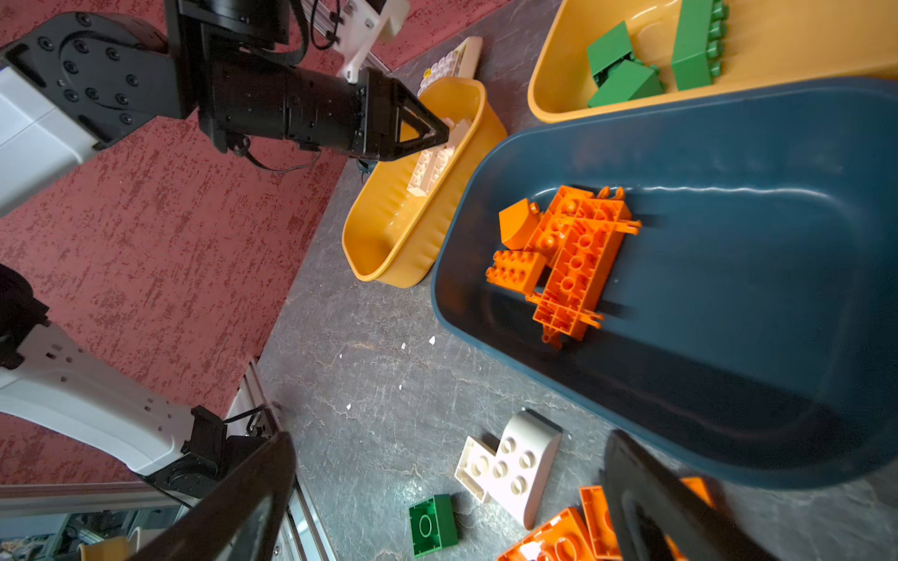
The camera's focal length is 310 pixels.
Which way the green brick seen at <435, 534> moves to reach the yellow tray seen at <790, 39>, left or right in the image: right.
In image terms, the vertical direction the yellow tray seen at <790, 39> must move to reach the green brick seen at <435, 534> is down.
